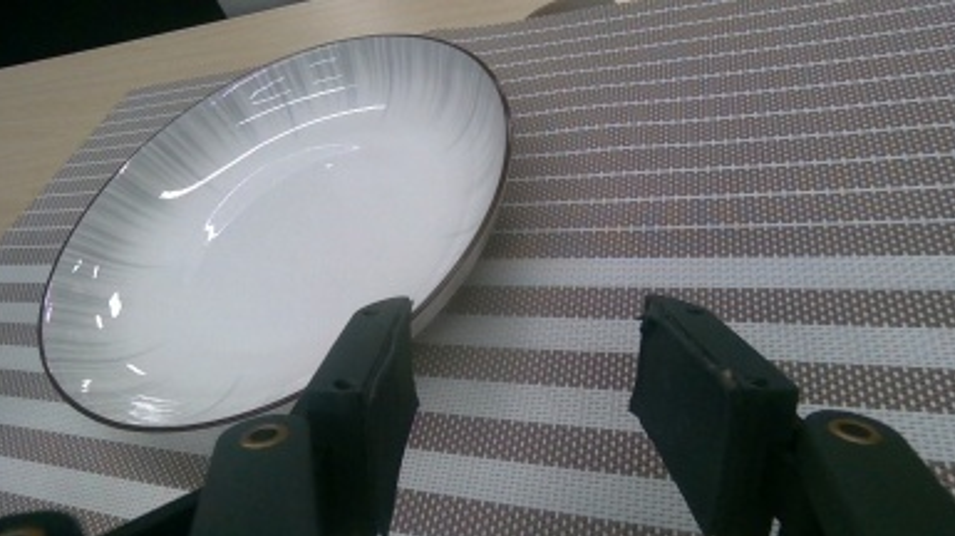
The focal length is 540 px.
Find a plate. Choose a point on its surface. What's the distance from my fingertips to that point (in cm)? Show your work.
Where the fingertips would meet: at (520, 339), depth ~ 11.2 cm
Plate: at (298, 207), depth ~ 23.1 cm
Forward = object depth - fingertip depth = 23.1 - 11.2 = 11.9 cm
Right of the fingertips ~ -8.5 cm
Down from the fingertips ~ -4.8 cm
Straight-line distance = sqrt(forward**2 + right**2 + down**2) = sqrt(11.9**2 + (-8.5)**2 + (-4.8)**2) = 15.4 cm
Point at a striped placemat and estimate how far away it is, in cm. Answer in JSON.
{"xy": [757, 165], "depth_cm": 17.7}
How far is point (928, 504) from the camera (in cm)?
5.5
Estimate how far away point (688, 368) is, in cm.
8.1
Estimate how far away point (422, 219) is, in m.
0.202
